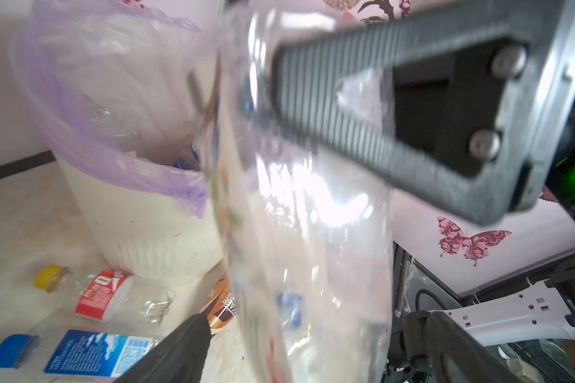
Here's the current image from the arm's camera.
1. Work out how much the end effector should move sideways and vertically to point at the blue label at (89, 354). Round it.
left 26 centimetres; down 19 centimetres
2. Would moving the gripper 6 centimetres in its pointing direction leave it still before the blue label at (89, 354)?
yep
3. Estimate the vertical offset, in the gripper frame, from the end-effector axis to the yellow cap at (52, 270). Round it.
down 13 centimetres
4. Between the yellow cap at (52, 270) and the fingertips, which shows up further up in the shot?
the yellow cap at (52, 270)
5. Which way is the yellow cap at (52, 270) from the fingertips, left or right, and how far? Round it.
left 35 centimetres
